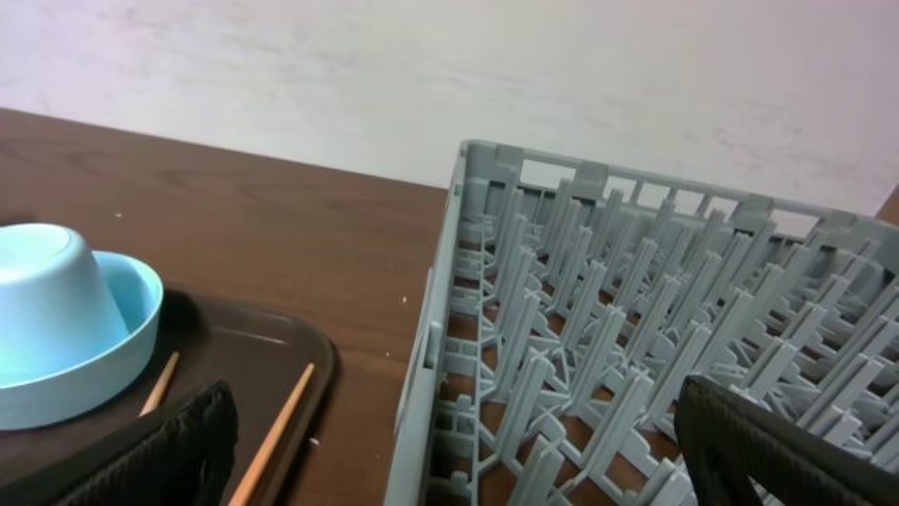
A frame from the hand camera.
Query: Quick one: in the hand's frame, is the chopstick at <247, 484> up or down from the tool line, and how far?
A: up: 0.134 m B: down: 0.134 m
Result: B
Query: Tell me the gap between the fingertips and the cup.
A: 0.243 m B: 0.361 m C: 0.535 m D: 0.794 m
Result: A
Query: Question for the scene: gripper goes 0.047 m ahead in its facing direction — is the chopstick at <247, 484> still beyond it?
A: Yes B: No
Result: A
Query: What's the lateral misalignment of the chopstick at <247, 484> relative to the jaws?
A: left: 0.102 m B: right: 0.102 m
Result: A
